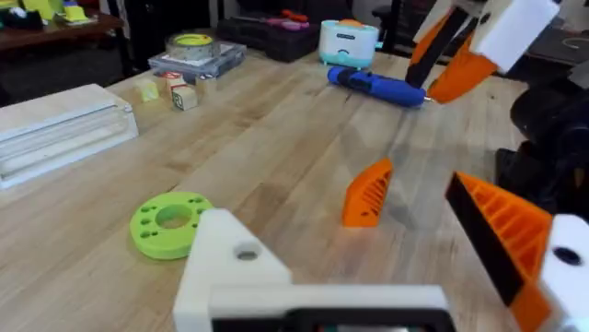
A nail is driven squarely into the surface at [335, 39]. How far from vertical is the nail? Approximately 88°
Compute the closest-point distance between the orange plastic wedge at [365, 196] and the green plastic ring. Approximately 14.8 cm
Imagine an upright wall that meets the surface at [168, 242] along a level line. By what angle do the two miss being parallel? Approximately 82°
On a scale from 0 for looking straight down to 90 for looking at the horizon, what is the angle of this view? Approximately 54°
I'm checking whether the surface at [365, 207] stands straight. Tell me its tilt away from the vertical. Approximately 0°
